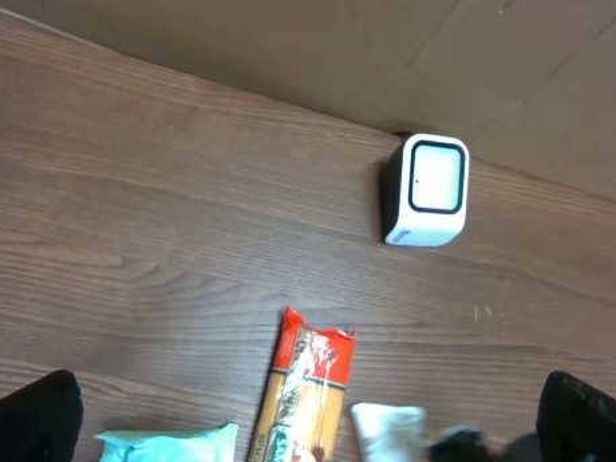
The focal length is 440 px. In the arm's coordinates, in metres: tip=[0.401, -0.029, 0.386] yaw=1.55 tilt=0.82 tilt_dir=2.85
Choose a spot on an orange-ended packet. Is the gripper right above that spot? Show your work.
Orange-ended packet: at (291, 454)
Going straight down, the gripper lands at: (197, 388)
Offset right in the picture ≈ 0.093 m
Offset up in the picture ≈ -0.061 m
Picture right, in the arm's axes = (cos(yaw), sin(yaw)) = (cos(1.55), sin(1.55)) = (0.021, 1.000)
Picture up, in the arm's axes = (-sin(yaw), cos(yaw)) = (-1.000, 0.021)
Move = offset right × picture right + offset up × picture up = 0.093 × (0.021, 1.000) + (-0.061) × (-1.000, 0.021) = (0.063, 0.092) m
Goal = tip + move = (0.401, -0.029) + (0.063, 0.092) = (0.464, 0.063) m
Distance to move = √(0.063² + 0.092²) = 0.112 m
Lined up (within 0.02 m)? 0.112 ≥ 0.02, so no
